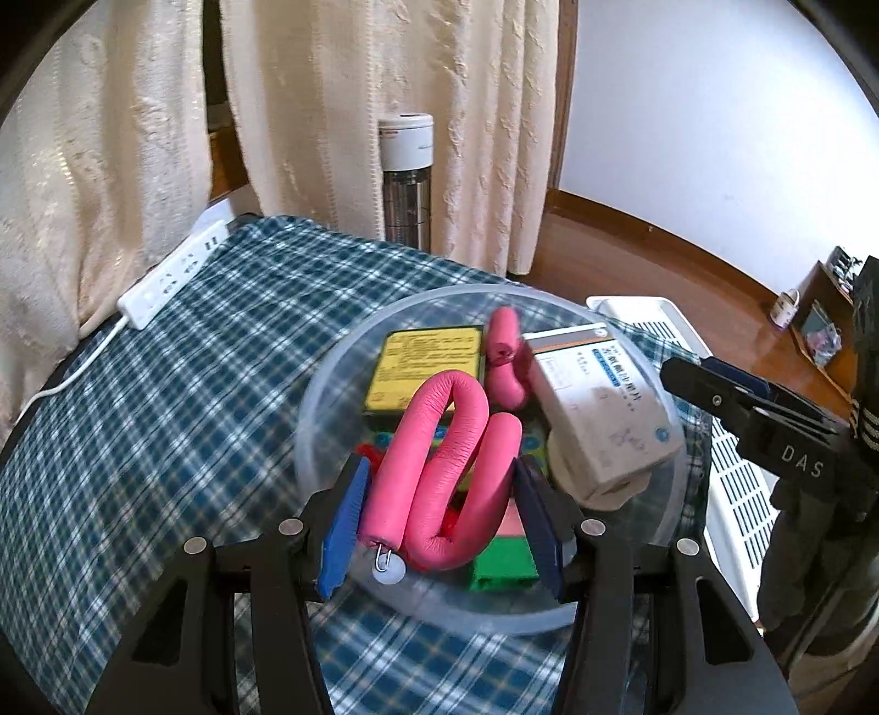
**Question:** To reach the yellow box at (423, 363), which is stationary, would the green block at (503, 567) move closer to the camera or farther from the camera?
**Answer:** farther

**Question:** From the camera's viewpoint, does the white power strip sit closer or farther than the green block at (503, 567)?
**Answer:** farther

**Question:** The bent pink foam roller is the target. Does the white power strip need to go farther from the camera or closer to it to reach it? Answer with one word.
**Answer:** closer

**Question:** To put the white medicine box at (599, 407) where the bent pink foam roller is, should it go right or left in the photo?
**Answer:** left

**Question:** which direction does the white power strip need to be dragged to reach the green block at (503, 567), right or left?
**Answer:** right

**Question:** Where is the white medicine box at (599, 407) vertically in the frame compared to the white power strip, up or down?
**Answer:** down

